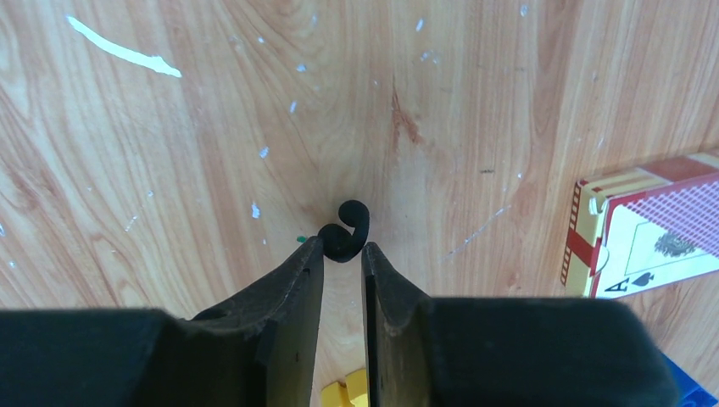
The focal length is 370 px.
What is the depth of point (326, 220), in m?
0.161
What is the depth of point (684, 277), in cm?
19.2
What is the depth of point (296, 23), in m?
0.123
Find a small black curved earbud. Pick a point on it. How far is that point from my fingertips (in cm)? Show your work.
Where the fingertips would meet: at (341, 245), depth ≈ 14.9 cm
Small black curved earbud: at (342, 243), depth ≈ 15.9 cm
Ahead = object depth - fingertip depth = 15.9 - 14.9 = 1.0 cm
Right of the fingertips ≈ 0.0 cm
Down from the fingertips ≈ 0.0 cm
Straight-line distance = √(ahead² + right² + down²) = √(1.0² + 0.0² + 0.0²) = 1.0 cm
